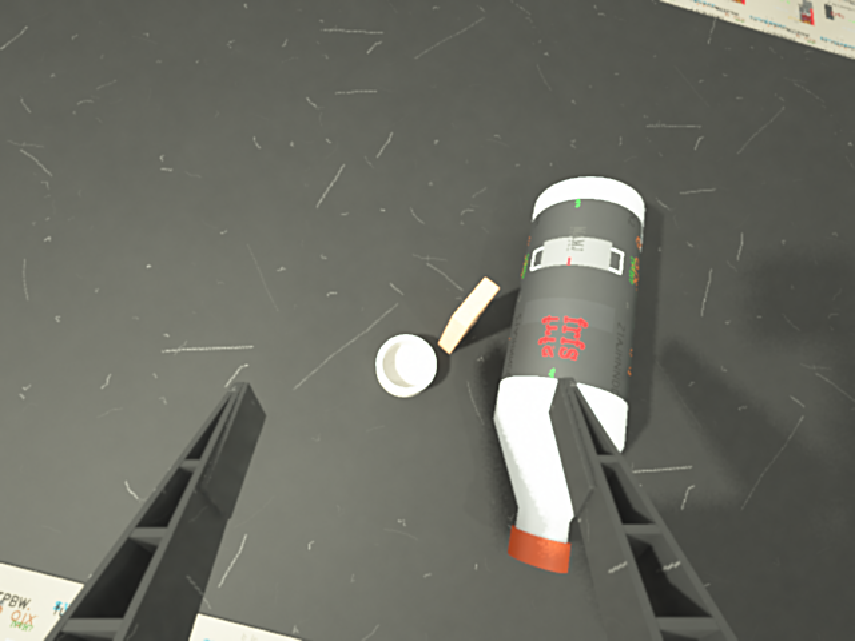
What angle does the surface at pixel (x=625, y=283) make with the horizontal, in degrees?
approx. 27°
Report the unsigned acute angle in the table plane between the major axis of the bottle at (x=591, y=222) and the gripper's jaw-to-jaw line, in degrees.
approx. 75°
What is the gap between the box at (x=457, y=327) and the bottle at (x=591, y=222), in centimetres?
approx. 2 cm
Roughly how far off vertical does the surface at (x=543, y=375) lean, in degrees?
approx. 51°
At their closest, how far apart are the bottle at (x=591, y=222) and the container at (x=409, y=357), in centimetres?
approx. 4 cm
